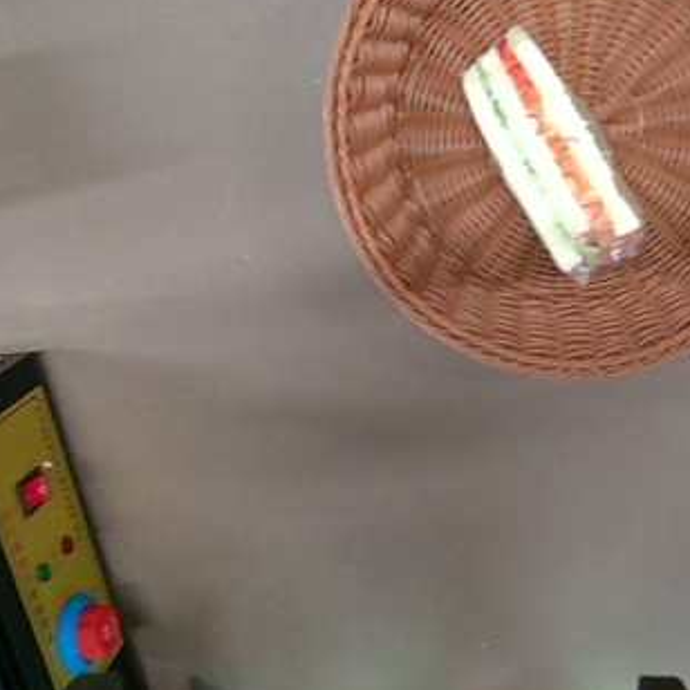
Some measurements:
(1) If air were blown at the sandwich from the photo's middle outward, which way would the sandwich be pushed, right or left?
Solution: right
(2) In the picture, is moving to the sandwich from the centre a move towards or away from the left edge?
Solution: away from
